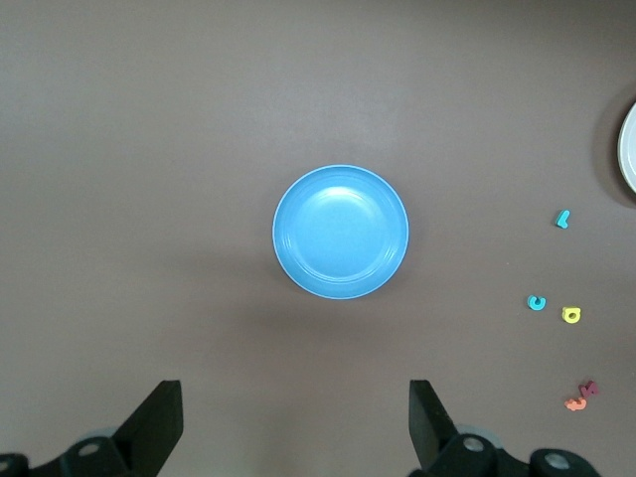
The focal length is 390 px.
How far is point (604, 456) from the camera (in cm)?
64.5
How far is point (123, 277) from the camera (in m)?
0.595
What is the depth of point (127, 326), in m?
0.607
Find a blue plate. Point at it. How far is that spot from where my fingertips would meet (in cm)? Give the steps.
Where the fingertips would meet: at (296, 388), depth ≈ 16.4 cm
Blue plate: at (341, 223), depth ≈ 57.6 cm
Forward = object depth - fingertip depth = 57.6 - 16.4 = 41.2 cm
Right of the fingertips ≈ 4.1 cm
Down from the fingertips ≈ -9.2 cm
Distance = √(forward² + right² + down²) = √(41.2² + 4.1² + (-9.2)²) = 42.4 cm
